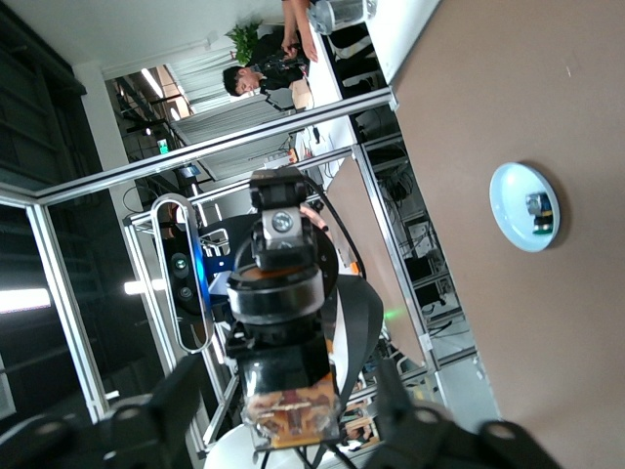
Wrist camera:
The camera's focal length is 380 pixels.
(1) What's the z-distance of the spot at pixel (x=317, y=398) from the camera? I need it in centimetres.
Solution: 19.9 cm.
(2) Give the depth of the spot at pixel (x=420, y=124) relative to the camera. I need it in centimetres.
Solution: 111.8 cm.
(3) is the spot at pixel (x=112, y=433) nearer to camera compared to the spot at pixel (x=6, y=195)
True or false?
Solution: True.
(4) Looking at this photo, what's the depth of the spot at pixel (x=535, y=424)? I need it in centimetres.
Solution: 100.7 cm.
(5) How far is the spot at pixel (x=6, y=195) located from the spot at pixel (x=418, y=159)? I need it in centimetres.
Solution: 119.6 cm.
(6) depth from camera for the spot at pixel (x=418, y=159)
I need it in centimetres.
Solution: 121.0 cm.
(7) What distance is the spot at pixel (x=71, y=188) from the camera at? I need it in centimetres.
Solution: 112.0 cm.
